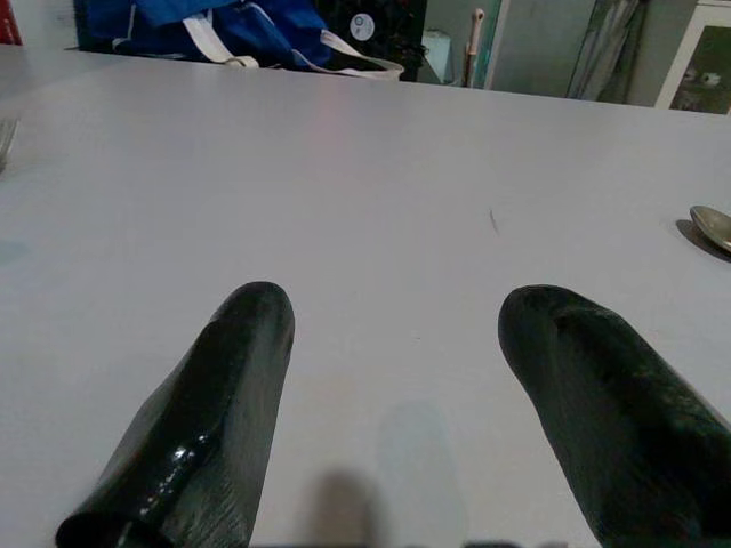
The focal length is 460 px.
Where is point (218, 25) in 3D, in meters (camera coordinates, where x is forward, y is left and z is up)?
(0.735, 0.233, 0.386)

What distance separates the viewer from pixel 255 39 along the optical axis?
2.485ft

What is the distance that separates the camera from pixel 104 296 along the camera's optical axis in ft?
0.627

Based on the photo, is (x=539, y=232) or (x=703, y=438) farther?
(x=539, y=232)

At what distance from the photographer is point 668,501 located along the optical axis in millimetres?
58

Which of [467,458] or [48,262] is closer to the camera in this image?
[467,458]

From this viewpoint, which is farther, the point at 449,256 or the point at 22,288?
the point at 449,256

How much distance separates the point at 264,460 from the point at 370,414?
0.252ft

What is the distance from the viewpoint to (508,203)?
12.36 inches

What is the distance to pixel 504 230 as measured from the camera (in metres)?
0.279

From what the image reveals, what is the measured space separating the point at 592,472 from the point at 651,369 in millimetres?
20

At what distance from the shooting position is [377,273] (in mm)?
224

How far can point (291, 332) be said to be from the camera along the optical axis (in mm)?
105

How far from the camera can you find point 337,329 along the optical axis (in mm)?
187

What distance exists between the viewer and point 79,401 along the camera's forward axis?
146 millimetres

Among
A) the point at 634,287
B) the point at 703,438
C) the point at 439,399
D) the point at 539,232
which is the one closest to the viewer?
the point at 703,438

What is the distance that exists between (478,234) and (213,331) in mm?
218

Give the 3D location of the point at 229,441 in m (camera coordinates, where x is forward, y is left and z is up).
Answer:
(0.061, 0.018, -0.023)

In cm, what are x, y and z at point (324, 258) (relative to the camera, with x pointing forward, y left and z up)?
(23.1, 2.0, 0.5)

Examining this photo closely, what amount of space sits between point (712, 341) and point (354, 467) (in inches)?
6.75

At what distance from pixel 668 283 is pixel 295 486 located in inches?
8.59

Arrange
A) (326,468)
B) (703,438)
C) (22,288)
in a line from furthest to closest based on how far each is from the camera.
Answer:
(22,288) → (326,468) → (703,438)

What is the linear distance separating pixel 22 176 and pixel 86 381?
197 millimetres
